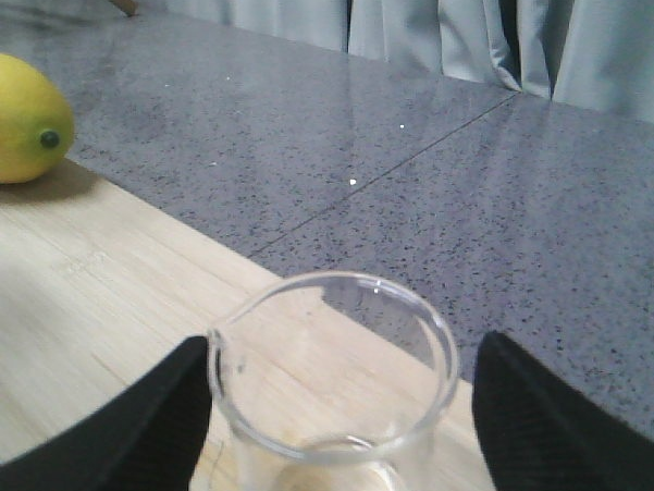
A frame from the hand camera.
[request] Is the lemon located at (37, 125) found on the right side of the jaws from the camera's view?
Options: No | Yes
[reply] No
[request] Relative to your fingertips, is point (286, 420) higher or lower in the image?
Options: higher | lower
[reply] lower
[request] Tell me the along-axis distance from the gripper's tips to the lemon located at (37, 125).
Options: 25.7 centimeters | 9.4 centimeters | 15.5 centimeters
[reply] 15.5 centimeters
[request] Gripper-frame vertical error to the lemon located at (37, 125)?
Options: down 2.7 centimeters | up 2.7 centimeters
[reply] up 2.7 centimeters
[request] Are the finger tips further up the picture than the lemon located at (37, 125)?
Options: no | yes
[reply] no
